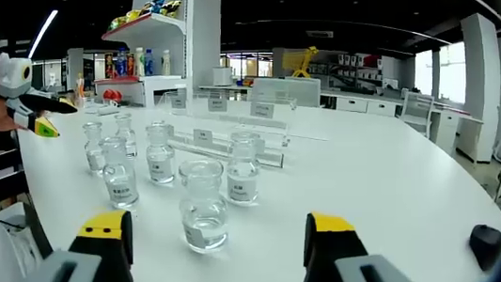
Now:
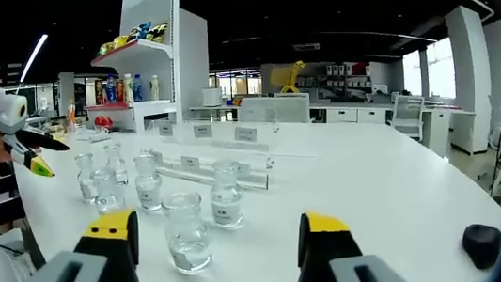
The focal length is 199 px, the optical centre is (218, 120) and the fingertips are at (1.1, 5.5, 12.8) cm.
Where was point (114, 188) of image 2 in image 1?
[123, 158]
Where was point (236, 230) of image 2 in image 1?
[251, 207]
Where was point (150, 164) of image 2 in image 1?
[163, 134]
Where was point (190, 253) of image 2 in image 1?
[205, 229]
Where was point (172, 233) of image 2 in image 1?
[187, 206]
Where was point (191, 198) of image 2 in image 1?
[212, 166]
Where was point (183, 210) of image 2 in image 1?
[203, 179]
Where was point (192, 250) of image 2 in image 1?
[207, 226]
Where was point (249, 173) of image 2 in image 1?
[263, 151]
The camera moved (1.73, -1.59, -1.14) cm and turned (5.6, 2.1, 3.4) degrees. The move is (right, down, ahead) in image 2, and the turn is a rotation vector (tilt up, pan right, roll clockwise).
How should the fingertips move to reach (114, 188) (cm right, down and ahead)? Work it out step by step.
Match in image 1: (123, 158)
Lens distortion: too large to triangulate
Depth ≈ 23.4 cm
Right of the camera ≈ -14.4 cm
Down from the camera ≈ 9.3 cm
Offset = (right, down, depth) - fingertips = (-14.4, 9.3, 23.4) - (1.1, 5.5, 12.8) = (-15.5, 3.8, 10.6) cm
Would the fingertips close on that exact spot? no
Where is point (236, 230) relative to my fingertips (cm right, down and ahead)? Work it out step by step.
Match in image 1: (251, 207)
Lens distortion: too large to triangulate
Depth ≈ 24.4 cm
Right of the camera ≈ 2.5 cm
Down from the camera ≈ 15.3 cm
Offset = (right, down, depth) - fingertips = (2.5, 15.3, 24.4) - (1.1, 5.5, 12.8) = (1.4, 9.8, 11.6) cm
Would the fingertips close on that exact spot? no
